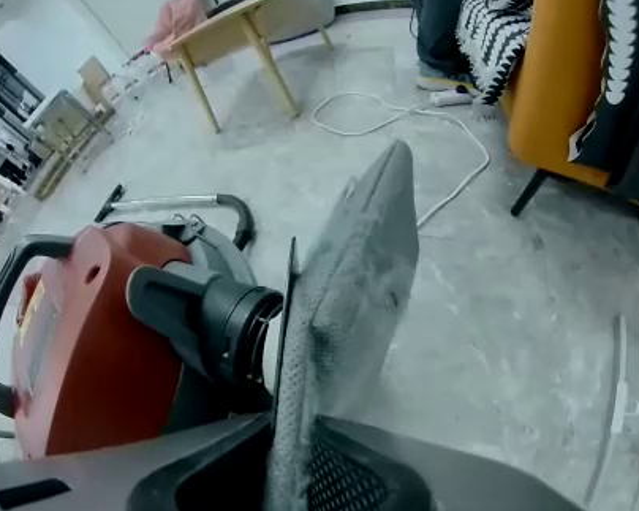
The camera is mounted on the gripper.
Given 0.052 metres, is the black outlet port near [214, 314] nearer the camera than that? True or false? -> False
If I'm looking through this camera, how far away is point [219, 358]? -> 10.2 centimetres
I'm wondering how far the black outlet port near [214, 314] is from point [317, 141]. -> 83.6 centimetres
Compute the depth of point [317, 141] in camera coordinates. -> 82.6 centimetres
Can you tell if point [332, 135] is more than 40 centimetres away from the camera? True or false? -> True
